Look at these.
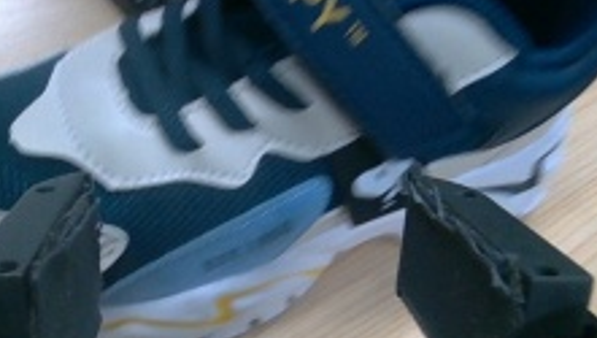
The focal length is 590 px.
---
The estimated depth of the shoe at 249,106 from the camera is 14.3 cm.
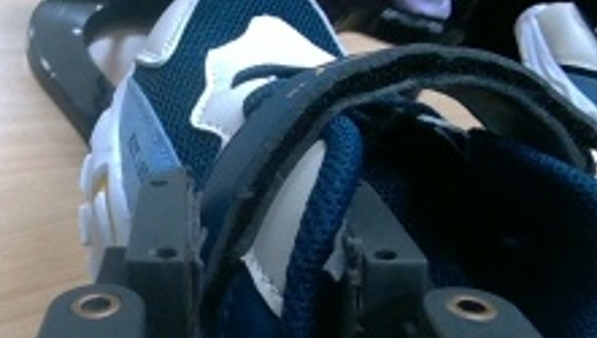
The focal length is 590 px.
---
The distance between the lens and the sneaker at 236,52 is 16.7 cm.
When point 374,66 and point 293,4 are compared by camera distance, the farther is point 293,4.
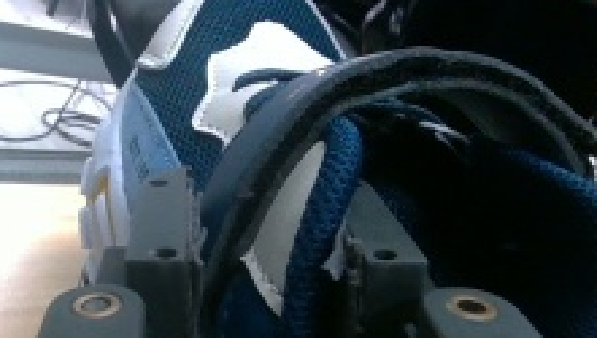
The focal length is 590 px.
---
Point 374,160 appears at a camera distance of 14.0 cm.
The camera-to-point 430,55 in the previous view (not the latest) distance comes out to 10.8 cm.
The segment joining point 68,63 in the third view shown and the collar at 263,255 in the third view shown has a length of 192.2 cm.
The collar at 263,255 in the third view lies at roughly 9.5 cm from the camera.
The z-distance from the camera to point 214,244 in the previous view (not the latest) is 9.3 cm.
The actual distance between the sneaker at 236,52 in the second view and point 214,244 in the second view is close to 8.6 cm.
